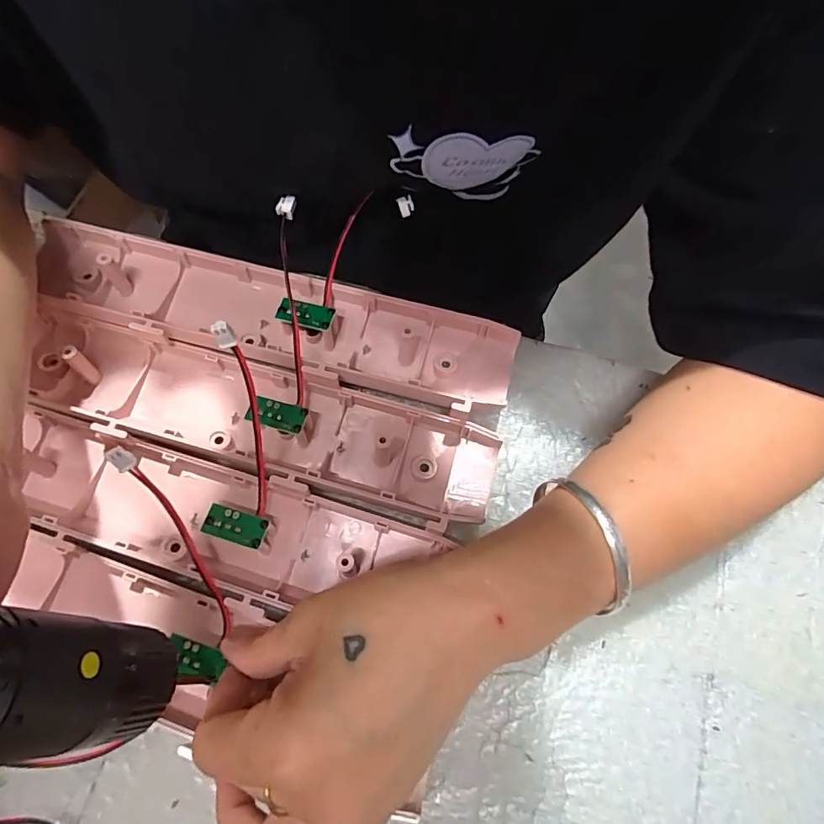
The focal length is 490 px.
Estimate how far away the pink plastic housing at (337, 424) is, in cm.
24.9
